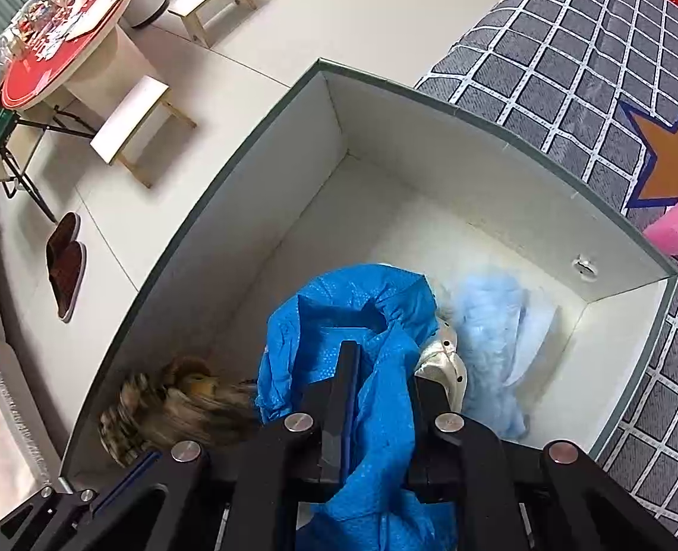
- the cloth @ (639, 47) depth: 8.7 inches
- pixel of the white box: (230, 182)
- d(point (512, 294), point (673, 292)): 3.4 inches
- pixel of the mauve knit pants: can't see any mauve knit pants
- true distance point (659, 460) to point (256, 302): 12.4 inches
